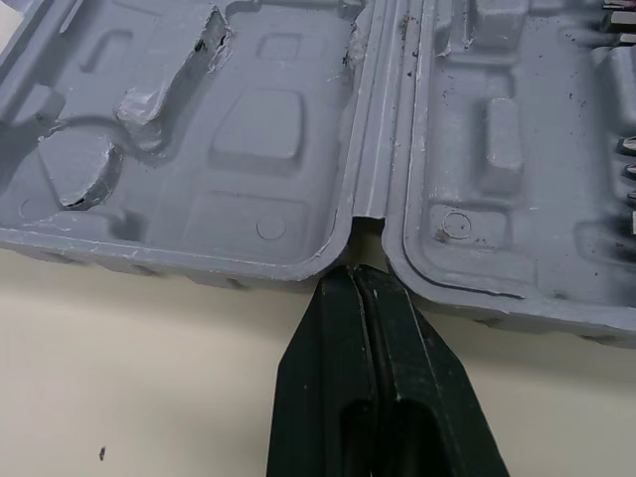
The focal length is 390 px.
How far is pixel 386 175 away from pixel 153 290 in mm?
70

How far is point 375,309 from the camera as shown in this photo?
7.3cm

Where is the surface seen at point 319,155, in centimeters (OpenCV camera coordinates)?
(0.0, -2.5, 11.5)

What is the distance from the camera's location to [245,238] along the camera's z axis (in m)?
0.105

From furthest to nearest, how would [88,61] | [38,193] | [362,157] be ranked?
[88,61], [38,193], [362,157]

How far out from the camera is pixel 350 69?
0.408 ft

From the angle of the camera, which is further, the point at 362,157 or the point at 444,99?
the point at 444,99

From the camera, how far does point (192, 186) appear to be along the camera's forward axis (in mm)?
114

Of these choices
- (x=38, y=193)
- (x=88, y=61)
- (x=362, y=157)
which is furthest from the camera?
(x=88, y=61)

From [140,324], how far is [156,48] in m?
0.087

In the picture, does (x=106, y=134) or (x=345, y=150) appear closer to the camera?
(x=345, y=150)

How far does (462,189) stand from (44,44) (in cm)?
14.1

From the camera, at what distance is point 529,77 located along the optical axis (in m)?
0.123

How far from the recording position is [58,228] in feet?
0.338

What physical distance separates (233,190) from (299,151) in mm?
23

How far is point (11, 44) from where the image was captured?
0.123 metres

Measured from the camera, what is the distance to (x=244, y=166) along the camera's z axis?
115mm

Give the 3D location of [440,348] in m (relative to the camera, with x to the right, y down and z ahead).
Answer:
(0.020, 0.018, 0.066)

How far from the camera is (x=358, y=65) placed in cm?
11.1

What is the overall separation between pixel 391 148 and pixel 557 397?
7.1 cm

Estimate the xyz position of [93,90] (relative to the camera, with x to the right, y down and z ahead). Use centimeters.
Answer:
(-7.6, -5.0, 13.0)

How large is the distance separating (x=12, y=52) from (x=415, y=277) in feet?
0.465

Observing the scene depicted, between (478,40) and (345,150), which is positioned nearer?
(345,150)
